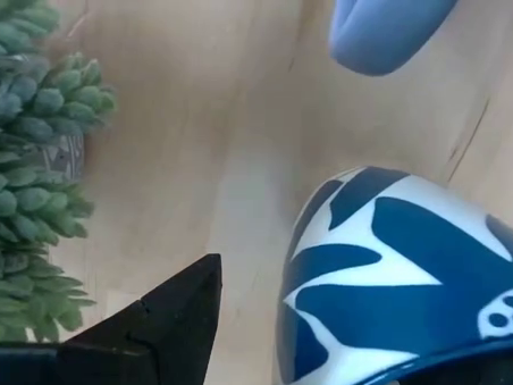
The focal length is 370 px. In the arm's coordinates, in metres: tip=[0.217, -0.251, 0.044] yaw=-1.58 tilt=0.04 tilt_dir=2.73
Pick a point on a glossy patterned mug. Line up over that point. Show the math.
Glossy patterned mug: pixel (413, 283)
Spot straight below the gripper: (292, 203)
Error right in the picture ≈ 0.019 m
Error up in the picture ≈ 0.019 m, ignoring height (the point only appears below the landing spot because of the viewpoint)
Picture right, in the arm's axes = (cos(yaw), sin(yaw)) = (cos(-1.58), sin(-1.58)) = (-0.009, -1.000)
Picture up, in the arm's axes = (-sin(yaw), cos(yaw)) = (1.000, -0.009)
Move = error right * picture right + error up * picture up = 0.019 * (-0.009, -1.000) + 0.019 * (1.000, -0.009) = (0.019, -0.019) m
New position = tip + move = (0.217, -0.251) + (0.019, -0.019) = (0.236, -0.270) m
Length of the move = sqrt(0.019^2 + (-0.019)^2) = 0.027 m
Lined up already (within 0.02 m)? 0.027 >= 0.02, so no
